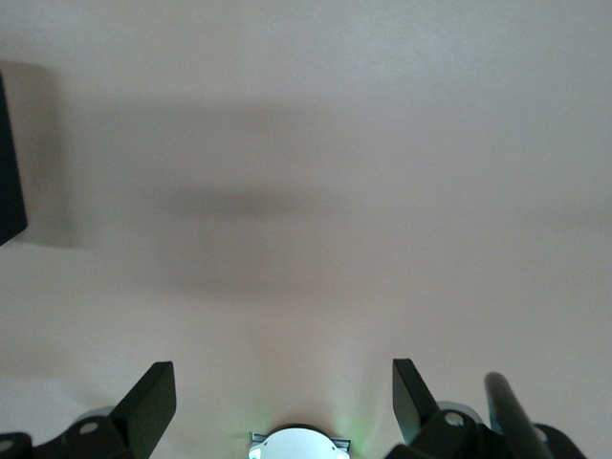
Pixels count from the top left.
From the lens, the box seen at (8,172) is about 48 cm away.
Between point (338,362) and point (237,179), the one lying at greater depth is point (338,362).
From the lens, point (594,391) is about 61 cm away.
